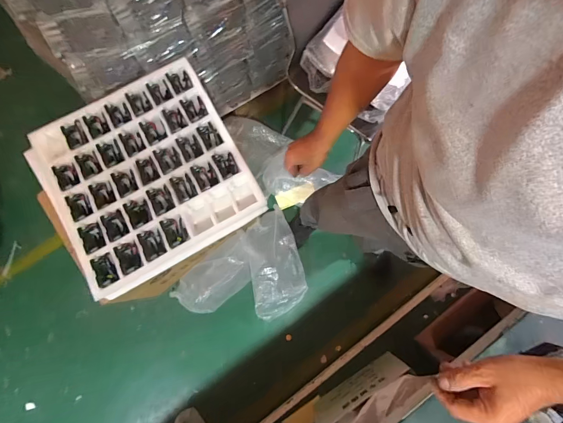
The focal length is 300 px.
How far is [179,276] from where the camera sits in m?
1.25

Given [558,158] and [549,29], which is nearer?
[549,29]

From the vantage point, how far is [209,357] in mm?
1313

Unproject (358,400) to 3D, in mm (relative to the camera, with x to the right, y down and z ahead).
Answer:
(266, 653, 1038)

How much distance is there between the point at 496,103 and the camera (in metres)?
0.18

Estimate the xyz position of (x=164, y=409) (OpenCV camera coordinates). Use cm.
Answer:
(-49.0, 82.7, 125.5)

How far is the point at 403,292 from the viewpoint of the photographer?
1.32 meters

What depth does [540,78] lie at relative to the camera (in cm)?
15.7

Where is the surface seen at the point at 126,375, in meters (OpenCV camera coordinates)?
(-0.670, 0.711, 1.299)

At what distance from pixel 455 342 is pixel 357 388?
0.39 meters

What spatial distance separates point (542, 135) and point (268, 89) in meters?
1.37

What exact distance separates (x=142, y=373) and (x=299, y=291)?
0.77 meters

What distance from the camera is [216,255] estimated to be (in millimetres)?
1255

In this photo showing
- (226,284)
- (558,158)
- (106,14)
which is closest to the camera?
(558,158)

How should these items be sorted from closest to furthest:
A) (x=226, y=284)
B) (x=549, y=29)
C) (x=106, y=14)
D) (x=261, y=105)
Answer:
(x=549, y=29) → (x=106, y=14) → (x=226, y=284) → (x=261, y=105)

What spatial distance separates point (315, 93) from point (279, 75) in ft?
1.42

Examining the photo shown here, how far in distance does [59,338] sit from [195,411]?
2.308ft

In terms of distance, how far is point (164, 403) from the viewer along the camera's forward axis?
1.26 meters

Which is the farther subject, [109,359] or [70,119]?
[109,359]

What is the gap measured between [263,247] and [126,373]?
0.81 metres

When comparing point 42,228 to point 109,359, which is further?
point 42,228

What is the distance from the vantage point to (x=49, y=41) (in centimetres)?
80.2

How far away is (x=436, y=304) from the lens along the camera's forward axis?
129.9 cm
